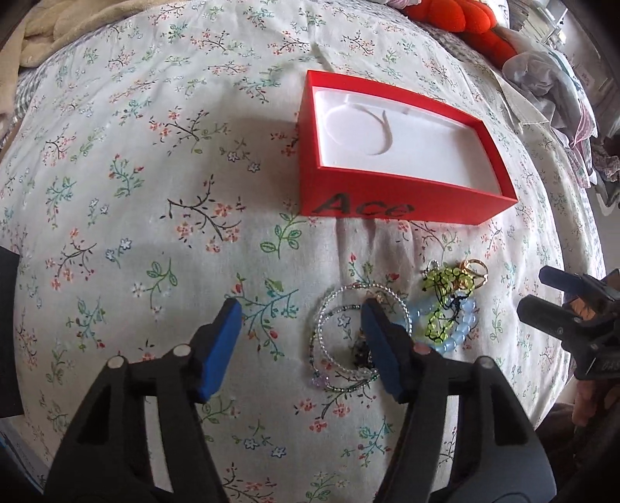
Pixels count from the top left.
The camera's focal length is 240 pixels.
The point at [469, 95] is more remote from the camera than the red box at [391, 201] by 6.2 in.
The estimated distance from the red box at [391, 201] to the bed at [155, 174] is 6.6 in.
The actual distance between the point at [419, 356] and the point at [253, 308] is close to 4.0 in.
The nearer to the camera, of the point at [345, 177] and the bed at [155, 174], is the point at [345, 177].
